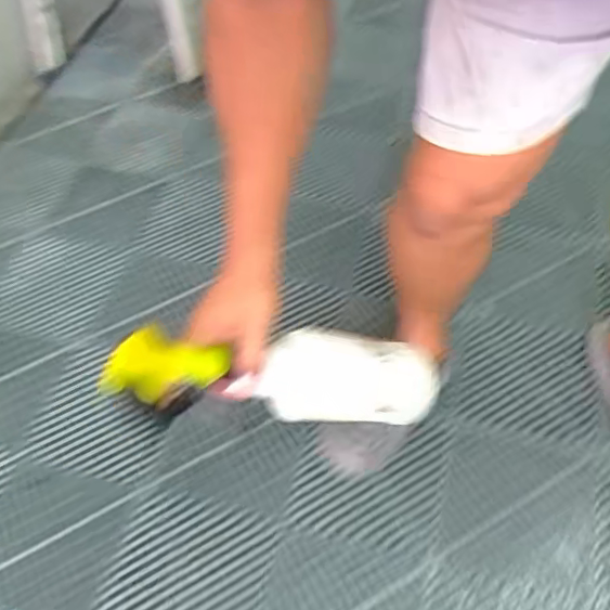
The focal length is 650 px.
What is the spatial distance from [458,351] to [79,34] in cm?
114.1

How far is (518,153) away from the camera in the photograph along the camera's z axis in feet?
1.777

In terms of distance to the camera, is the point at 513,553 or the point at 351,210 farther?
the point at 351,210

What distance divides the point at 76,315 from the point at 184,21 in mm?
611

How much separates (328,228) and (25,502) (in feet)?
2.003

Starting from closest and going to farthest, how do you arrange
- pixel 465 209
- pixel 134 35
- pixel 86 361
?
1. pixel 465 209
2. pixel 86 361
3. pixel 134 35

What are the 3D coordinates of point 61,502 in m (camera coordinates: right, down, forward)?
(-0.319, 0.258, 0.856)

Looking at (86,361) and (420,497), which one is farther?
(86,361)

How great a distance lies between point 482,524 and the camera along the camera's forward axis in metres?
0.827

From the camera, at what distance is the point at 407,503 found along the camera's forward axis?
33.27 inches

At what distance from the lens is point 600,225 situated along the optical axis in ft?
3.590

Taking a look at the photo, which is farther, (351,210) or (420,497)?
(351,210)

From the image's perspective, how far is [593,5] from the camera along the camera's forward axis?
48.8 cm

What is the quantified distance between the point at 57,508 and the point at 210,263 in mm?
464

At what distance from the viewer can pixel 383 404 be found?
2.100 feet

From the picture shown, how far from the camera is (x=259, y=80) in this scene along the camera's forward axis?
47.8cm

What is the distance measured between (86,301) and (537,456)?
0.738 m

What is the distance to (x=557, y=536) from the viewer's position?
2.679 ft

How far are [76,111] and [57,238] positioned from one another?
266 mm

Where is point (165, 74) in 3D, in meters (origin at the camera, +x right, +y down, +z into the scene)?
(-0.292, -0.482, 1.352)

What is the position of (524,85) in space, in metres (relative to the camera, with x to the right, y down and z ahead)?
(0.172, -0.172, 0.505)

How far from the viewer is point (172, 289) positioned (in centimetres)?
108.4

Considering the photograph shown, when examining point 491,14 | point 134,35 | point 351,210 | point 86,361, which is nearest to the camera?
point 491,14
